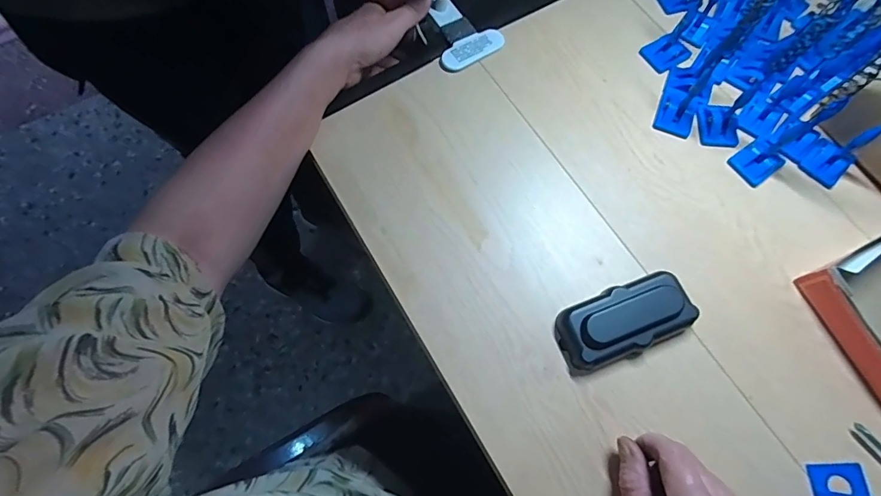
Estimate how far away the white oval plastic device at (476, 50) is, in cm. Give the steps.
Edges: (441, 65), (501, 33)
Physical size ≈ 7.1 cm
Apparent size = √((501 − 441)² + (65 − 33)²) = 68 px
Focal length ≈ 440 px
Distance = focal length × physical size ÷ apparent size = 440 × 7.1 ÷ 68 = 45.9 cm
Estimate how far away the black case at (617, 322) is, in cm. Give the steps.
Edges: (559, 349), (685, 293)
Physical size ≈ 11.1 cm
Apparent size = √((685 − 559)² + (349 − 293)²) = 138 px
Distance = focal length × physical size ÷ apparent size = 440 × 11.1 ÷ 138 = 35.4 cm
